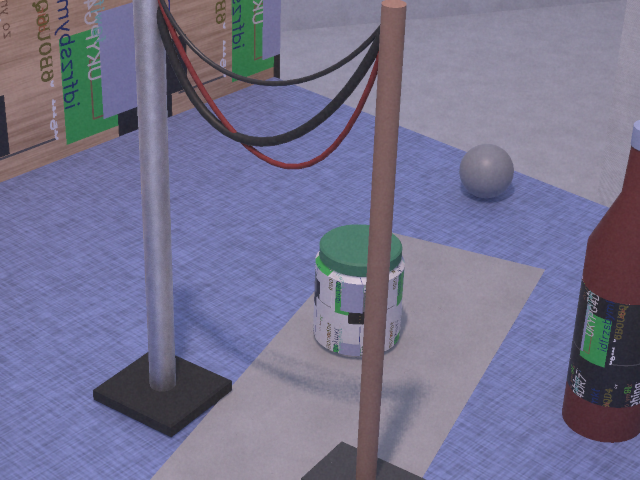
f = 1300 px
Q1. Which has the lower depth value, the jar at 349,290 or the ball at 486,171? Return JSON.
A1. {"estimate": "jar"}

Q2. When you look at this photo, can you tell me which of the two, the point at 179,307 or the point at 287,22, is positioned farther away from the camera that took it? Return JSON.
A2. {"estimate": "point at 287,22"}

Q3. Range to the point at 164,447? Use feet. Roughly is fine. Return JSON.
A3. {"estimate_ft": 4}

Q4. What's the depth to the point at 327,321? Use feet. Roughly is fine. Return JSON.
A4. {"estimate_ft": 4}

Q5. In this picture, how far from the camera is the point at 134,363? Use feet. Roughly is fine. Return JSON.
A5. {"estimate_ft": 4}

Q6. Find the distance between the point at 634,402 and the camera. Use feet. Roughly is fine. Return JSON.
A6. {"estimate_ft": 4}

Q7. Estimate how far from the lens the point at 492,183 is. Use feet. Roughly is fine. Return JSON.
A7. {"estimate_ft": 5}

